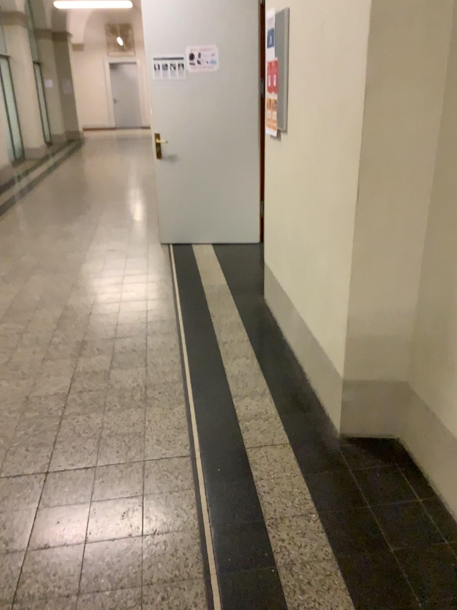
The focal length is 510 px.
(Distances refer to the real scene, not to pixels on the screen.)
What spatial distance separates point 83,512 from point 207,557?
52 cm

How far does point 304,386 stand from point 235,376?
0.38 meters

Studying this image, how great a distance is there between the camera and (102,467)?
2.16 metres

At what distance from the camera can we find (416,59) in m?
1.72

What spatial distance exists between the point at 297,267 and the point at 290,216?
11.8 inches

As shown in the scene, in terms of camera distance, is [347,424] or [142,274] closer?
[347,424]

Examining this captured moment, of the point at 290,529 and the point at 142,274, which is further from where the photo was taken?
the point at 142,274

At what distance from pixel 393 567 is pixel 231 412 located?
104cm

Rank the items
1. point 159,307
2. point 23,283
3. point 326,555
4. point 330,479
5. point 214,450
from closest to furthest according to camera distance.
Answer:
point 326,555, point 330,479, point 214,450, point 159,307, point 23,283

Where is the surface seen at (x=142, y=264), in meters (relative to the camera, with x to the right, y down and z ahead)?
(-0.76, -0.30, 4.59)

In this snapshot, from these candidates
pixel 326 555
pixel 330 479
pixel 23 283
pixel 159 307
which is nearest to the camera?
pixel 326 555

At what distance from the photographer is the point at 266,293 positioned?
12.2 feet

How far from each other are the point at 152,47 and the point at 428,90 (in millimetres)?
3513

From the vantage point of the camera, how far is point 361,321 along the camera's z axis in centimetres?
212

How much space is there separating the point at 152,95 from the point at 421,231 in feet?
11.5

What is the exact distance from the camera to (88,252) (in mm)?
4887

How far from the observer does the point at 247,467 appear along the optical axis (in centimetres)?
214

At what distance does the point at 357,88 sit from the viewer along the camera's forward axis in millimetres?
1816

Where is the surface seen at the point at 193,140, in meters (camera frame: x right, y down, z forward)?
(-0.33, -1.50, 4.84)

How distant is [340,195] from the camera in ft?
6.76

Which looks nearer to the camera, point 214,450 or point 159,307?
point 214,450

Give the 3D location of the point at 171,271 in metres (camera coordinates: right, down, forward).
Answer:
(-0.49, -0.23, 4.45)

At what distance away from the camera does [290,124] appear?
2.70 metres
